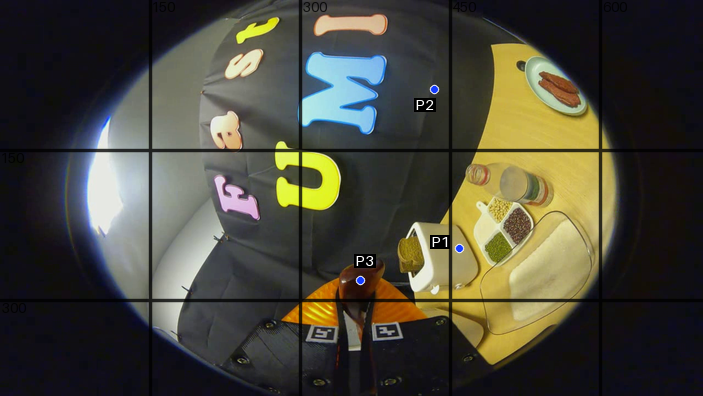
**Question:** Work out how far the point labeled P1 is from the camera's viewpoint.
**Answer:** approx. 40.3cm

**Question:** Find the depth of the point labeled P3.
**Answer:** approx. 9.1cm

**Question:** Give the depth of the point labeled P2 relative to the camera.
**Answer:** approx. 42.3cm

